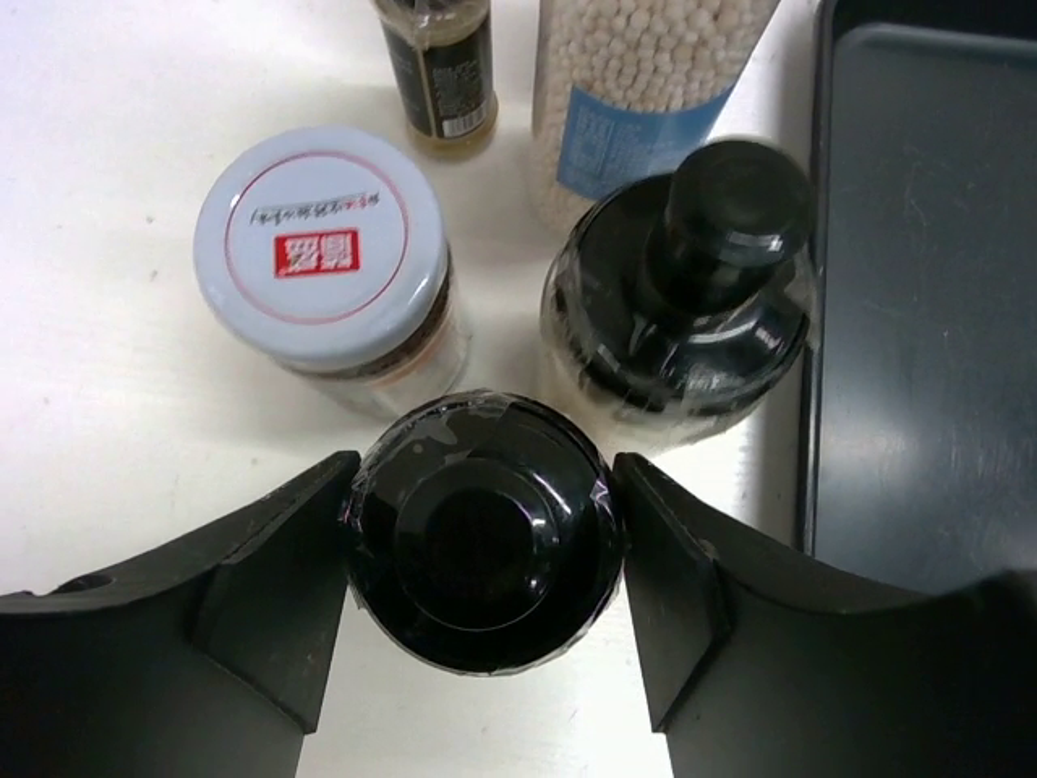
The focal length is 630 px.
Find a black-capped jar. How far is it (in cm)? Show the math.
Position in the image: (483, 530)
Edges: (459, 394), (506, 672)
Span in pixels = sqrt((506 - 459)**2 + (672 - 394)**2) = 282 px
Physical span ~ 5.5 cm
Depth = focal length * physical span / span in pixels = 630 * 5.5 / 282 = 12.3 cm
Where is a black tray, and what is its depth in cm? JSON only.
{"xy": [919, 397], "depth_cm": 24.3}
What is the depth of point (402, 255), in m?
0.15
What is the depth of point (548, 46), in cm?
16.5
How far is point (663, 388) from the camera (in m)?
0.13
